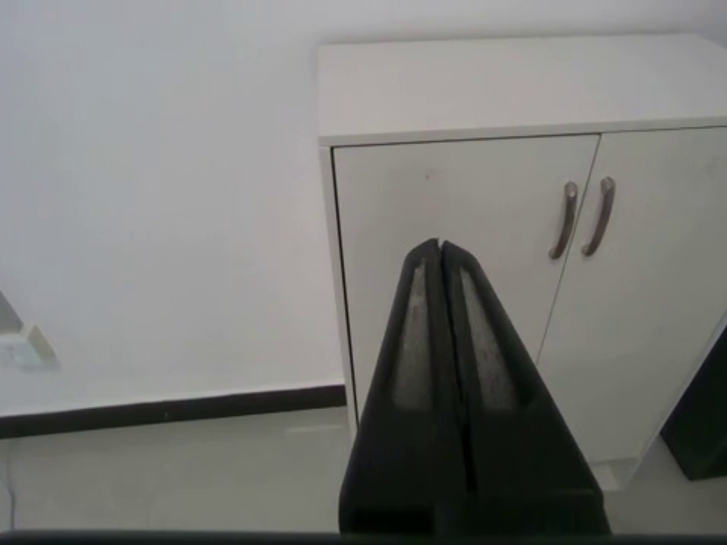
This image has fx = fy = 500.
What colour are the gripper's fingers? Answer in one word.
Black
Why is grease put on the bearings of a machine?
Grease reduces friction and wear between the moving parts.
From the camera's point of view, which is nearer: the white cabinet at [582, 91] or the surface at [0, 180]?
white cabinet at [582, 91]
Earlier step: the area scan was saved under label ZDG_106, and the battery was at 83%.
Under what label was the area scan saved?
The area scan was saved under the label ZDG_106.
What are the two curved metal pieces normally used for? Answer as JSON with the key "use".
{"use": "pulling doors open"}
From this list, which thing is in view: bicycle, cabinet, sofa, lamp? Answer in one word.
Cabinet
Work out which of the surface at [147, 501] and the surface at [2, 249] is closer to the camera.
surface at [2, 249]
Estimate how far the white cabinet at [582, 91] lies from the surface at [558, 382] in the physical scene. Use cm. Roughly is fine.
43
